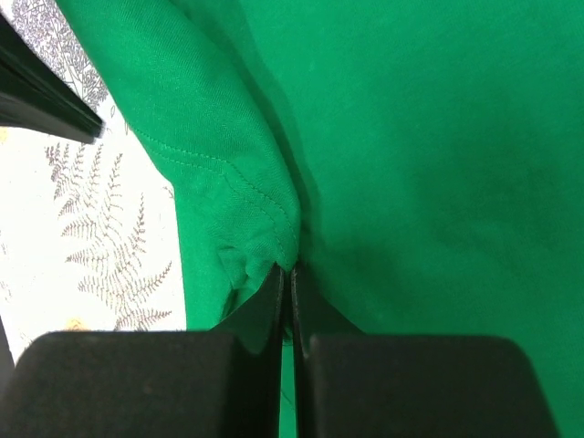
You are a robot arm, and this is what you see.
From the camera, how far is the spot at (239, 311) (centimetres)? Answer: 9.3 centimetres
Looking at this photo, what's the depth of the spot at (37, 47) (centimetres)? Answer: 24.3 centimetres
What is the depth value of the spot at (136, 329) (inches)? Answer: 8.5 inches
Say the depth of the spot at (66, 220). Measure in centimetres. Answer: 24.5 centimetres
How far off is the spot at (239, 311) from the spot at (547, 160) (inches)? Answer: 3.9 inches
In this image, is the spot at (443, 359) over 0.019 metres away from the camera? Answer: yes
